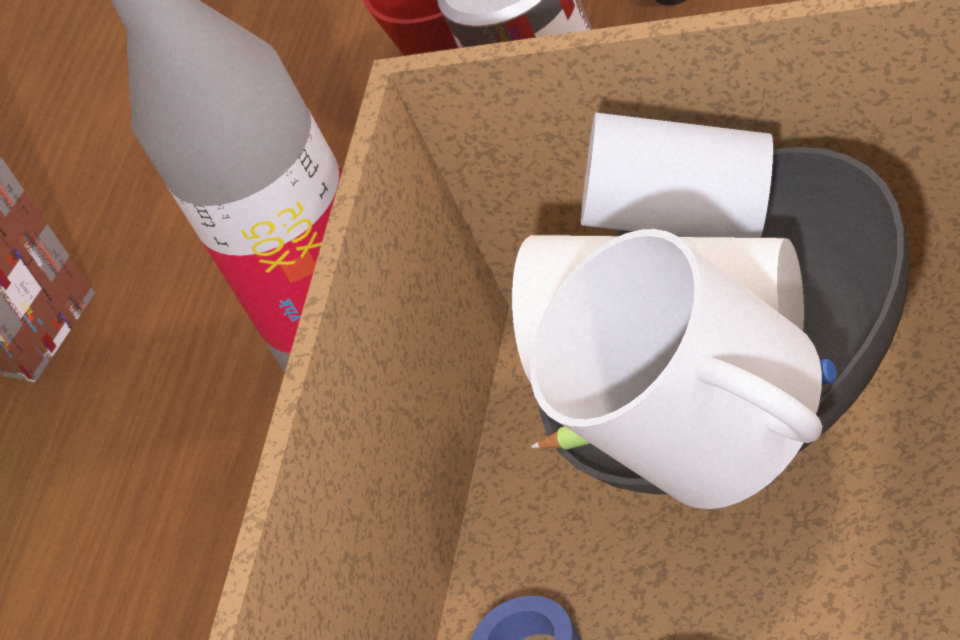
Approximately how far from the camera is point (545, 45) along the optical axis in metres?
1.106

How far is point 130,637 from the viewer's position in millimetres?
1193

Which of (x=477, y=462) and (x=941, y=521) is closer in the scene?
(x=941, y=521)

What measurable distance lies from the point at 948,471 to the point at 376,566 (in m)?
0.255

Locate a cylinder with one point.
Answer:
(676, 178)

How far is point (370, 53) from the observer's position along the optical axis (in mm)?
1425

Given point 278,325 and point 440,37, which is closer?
point 278,325

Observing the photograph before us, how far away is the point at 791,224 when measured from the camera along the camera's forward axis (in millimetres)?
1103

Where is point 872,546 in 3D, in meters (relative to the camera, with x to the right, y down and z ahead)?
(0.171, 0.099, 1.074)

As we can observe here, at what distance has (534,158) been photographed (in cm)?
115.9

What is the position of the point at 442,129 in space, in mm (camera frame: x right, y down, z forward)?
(-18, -89, 1155)

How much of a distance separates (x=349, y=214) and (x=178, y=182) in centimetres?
10.6

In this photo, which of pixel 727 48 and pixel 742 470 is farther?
pixel 727 48

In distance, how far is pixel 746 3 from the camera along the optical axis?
4.397 feet

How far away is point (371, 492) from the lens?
107.2 centimetres

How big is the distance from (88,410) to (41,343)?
54 mm

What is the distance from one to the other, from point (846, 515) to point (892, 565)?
36 millimetres

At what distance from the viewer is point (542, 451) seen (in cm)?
117.6
